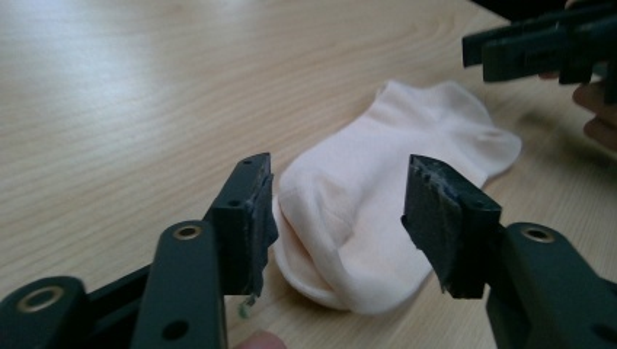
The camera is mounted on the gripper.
Tell me which of the spot at pixel column 242, row 185 and the sock at column 379, row 197 sits nearer to the lens.
Answer:
spot at pixel column 242, row 185
How long would a straight line from the spot at pixel column 10, row 160 to the sock at column 379, row 197 be? (Unit: centimeters) Leave out the unit.
Answer:
16.3
Is the distance from the camera to the spot at pixel column 10, row 160 smaller than the distance from the camera to the spot at pixel column 544, row 247?
Answer:
No.
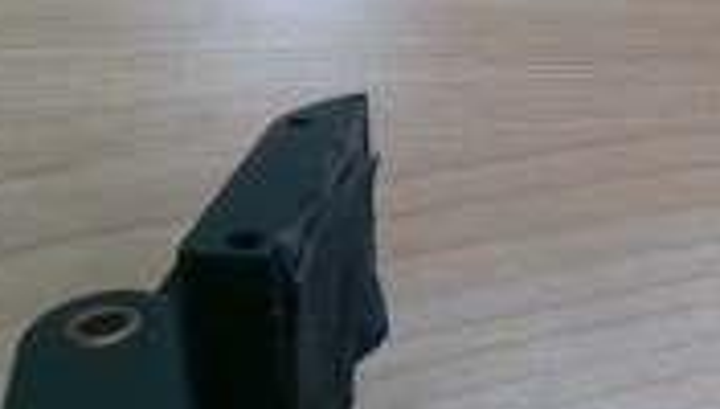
How long would a straight line from the spot at pixel column 398, row 312 to the spot at pixel column 693, row 222 be? (Unit: centimeters) Leave out the unit.
Answer:
6.1
Is the distance from the camera to the spot at pixel column 398, row 312 smaller than the distance from the camera to the spot at pixel column 619, row 14?
Answer:
Yes.
